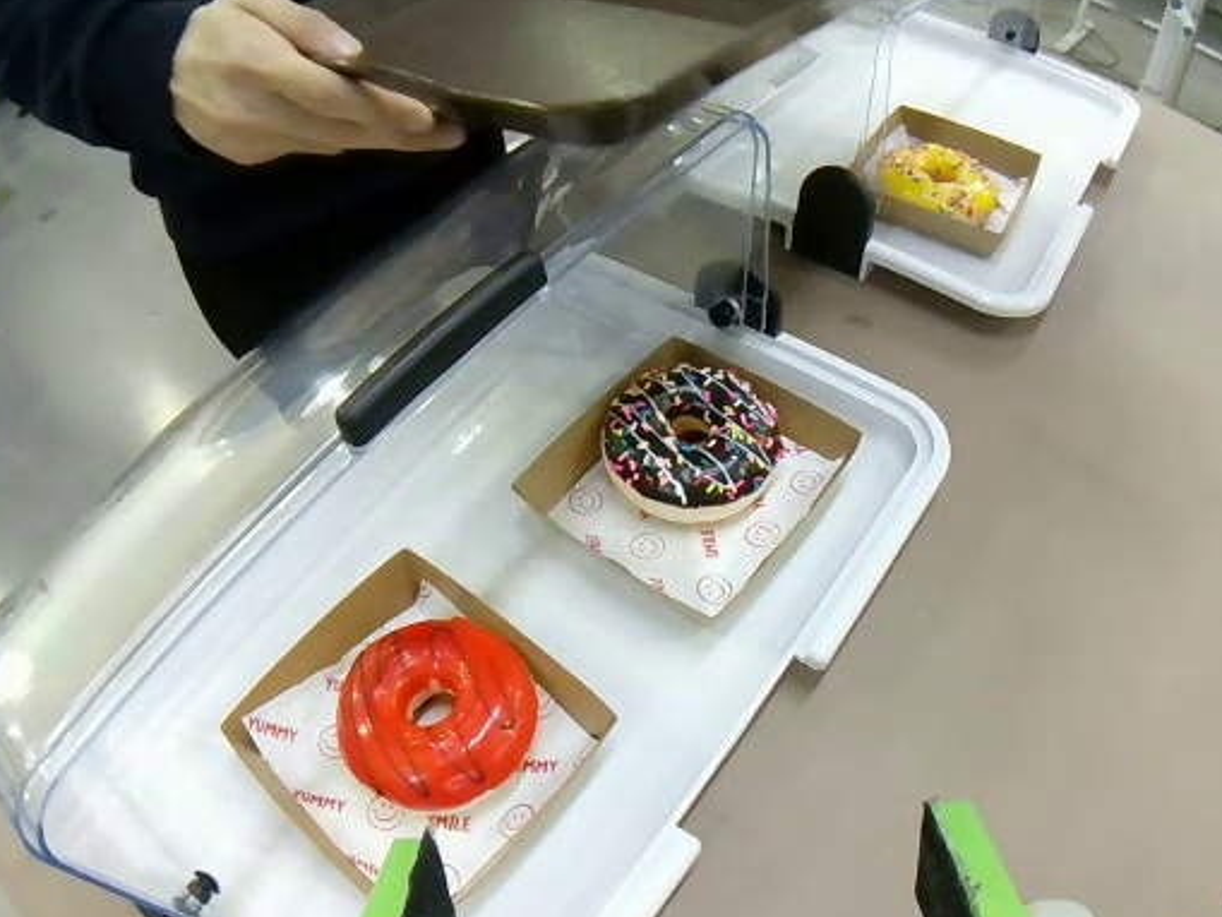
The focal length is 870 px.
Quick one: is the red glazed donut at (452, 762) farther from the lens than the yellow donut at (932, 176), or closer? closer
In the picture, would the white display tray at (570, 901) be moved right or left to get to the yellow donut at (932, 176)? right
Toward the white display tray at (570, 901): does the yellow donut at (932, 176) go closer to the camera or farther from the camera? closer
